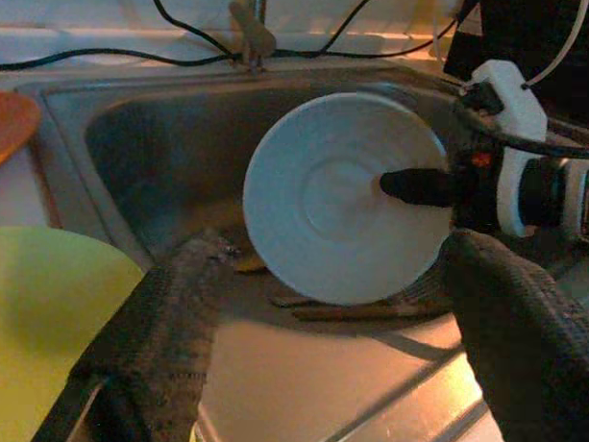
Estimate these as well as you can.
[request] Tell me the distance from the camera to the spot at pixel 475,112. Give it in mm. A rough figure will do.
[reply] 239
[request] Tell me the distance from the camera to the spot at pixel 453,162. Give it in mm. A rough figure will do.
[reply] 264
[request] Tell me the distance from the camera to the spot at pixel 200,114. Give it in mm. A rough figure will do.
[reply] 438
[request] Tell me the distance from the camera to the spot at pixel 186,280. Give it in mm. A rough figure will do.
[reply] 76
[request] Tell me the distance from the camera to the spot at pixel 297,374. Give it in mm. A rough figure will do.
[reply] 160
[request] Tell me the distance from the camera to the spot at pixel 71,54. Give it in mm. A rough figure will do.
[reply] 411
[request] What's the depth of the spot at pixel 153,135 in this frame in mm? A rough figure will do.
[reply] 407
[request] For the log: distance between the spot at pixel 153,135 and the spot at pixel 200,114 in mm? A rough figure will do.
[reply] 59
